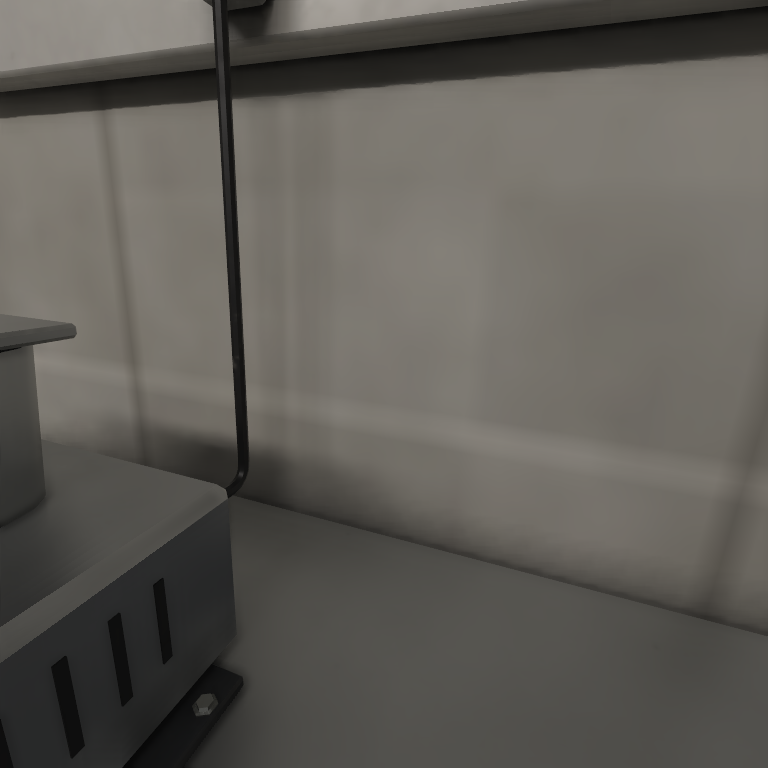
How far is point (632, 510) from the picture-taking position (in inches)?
14.66

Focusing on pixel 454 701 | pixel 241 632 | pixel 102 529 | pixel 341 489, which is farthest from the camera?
pixel 341 489

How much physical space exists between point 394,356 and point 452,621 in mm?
222

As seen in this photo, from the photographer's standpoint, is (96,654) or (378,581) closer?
(96,654)

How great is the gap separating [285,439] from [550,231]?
31.9cm

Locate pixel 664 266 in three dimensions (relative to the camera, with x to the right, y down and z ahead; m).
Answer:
(0.198, -0.083, 0.322)

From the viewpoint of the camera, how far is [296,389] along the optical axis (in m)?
0.460

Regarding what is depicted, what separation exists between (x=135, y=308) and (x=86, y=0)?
0.891ft

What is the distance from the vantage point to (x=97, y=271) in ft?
1.689

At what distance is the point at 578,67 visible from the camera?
31.0 cm

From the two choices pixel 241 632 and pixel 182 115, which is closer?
pixel 241 632

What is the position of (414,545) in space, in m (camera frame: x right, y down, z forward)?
(0.030, 0.157, 0.442)

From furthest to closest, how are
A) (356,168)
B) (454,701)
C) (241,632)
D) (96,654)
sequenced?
(356,168), (241,632), (454,701), (96,654)

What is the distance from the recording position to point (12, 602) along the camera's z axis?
0.187 meters

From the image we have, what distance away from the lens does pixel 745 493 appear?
13.39 inches

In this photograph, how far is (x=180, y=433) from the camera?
53.3cm

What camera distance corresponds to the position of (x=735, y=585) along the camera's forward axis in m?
0.359

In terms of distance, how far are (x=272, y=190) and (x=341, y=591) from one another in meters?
0.357

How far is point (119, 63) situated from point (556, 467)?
20.22 inches

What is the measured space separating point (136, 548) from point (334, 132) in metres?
0.340

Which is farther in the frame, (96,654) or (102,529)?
(102,529)

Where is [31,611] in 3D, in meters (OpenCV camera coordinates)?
(-0.143, 0.092, 0.184)

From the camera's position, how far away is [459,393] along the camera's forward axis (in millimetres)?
400
